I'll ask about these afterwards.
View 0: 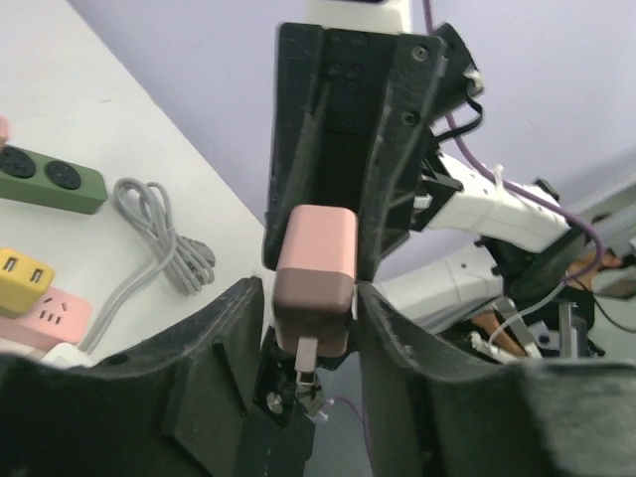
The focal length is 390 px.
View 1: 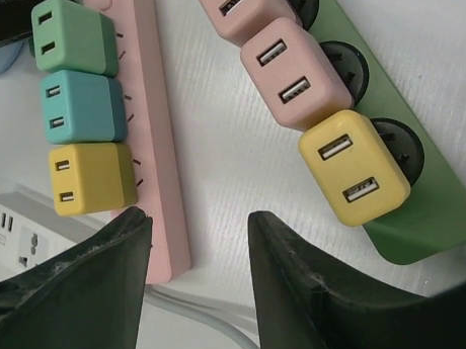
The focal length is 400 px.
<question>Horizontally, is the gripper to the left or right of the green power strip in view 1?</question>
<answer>Left.</answer>
